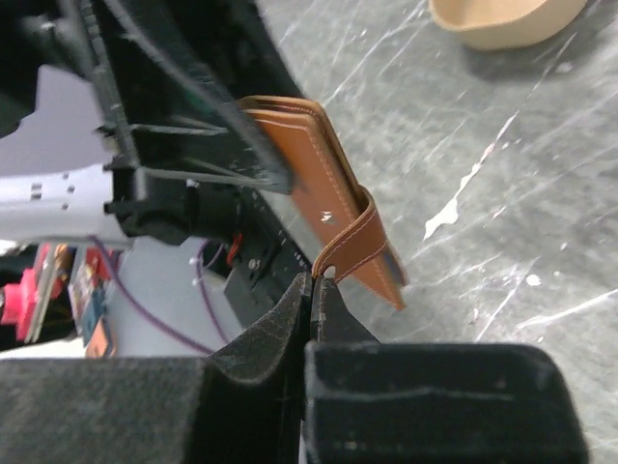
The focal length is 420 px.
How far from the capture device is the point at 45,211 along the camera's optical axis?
1.334 ft

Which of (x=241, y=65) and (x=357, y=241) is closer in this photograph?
(x=357, y=241)

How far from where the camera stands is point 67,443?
30mm

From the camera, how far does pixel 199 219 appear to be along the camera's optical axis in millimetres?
478

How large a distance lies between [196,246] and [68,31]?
431 millimetres

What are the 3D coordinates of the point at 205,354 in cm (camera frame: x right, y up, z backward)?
(-13.6, -16.1, -56.2)

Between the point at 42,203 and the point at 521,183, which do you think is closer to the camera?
the point at 521,183

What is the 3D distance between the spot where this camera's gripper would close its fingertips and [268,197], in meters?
0.361

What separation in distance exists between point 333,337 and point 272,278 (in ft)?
1.290

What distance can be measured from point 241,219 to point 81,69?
311mm

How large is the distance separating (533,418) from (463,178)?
306 millimetres

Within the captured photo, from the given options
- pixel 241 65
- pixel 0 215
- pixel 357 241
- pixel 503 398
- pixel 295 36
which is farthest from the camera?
pixel 295 36

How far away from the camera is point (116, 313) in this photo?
83.1 centimetres

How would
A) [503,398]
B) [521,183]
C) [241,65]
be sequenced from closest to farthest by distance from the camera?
1. [503,398]
2. [241,65]
3. [521,183]

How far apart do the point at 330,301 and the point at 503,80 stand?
0.264 meters

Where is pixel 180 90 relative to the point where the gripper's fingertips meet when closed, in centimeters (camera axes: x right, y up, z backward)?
(-5.9, 7.9, -3.5)

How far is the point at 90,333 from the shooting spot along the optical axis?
88.5cm

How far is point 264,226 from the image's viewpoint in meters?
0.485

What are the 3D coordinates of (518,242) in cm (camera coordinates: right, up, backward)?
(14.2, -0.7, -27.6)

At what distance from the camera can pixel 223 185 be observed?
0.521m

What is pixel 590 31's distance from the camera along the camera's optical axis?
25.5 centimetres

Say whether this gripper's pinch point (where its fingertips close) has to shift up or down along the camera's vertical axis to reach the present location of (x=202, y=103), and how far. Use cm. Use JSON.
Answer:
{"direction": "up", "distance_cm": 7.3}

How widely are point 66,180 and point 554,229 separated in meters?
0.427

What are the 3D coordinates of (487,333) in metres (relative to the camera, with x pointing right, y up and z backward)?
(0.124, -0.071, -0.285)

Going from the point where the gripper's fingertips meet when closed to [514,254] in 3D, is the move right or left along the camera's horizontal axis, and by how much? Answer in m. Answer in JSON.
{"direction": "right", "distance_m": 0.137}

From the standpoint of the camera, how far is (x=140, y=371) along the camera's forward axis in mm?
33

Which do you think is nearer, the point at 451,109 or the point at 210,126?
the point at 210,126
